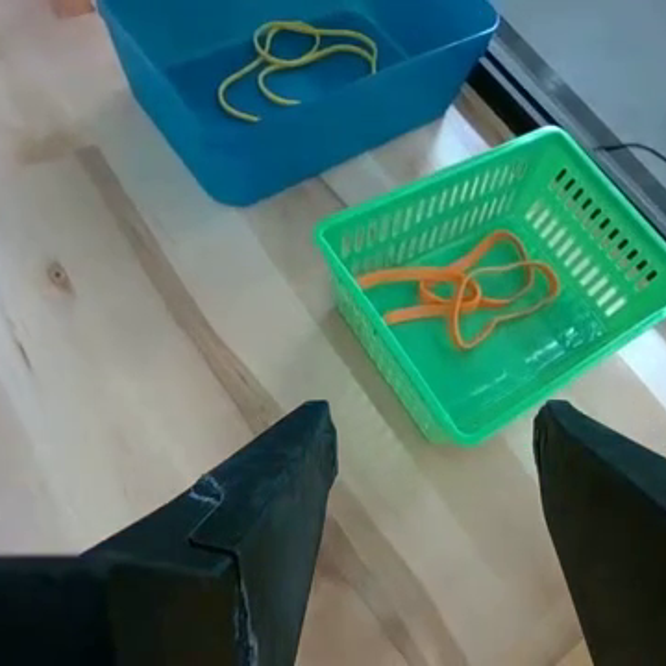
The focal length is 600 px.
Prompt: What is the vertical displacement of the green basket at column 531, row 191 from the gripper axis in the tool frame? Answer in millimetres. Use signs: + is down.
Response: -9

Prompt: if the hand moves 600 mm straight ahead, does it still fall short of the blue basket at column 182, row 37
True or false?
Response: False.

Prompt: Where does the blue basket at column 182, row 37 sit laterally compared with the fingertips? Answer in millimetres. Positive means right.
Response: -129

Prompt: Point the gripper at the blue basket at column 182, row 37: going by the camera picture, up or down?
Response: up

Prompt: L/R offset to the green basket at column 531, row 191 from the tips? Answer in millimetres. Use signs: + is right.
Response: 69

